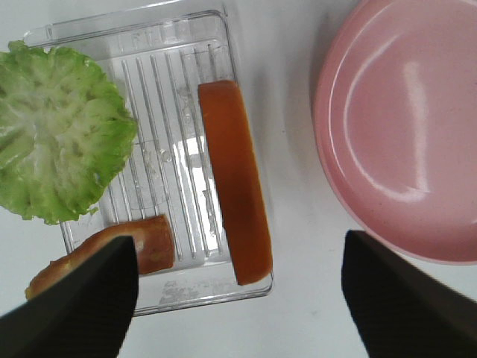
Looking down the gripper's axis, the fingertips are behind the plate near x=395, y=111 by 17 cm.
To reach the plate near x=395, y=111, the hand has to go right.
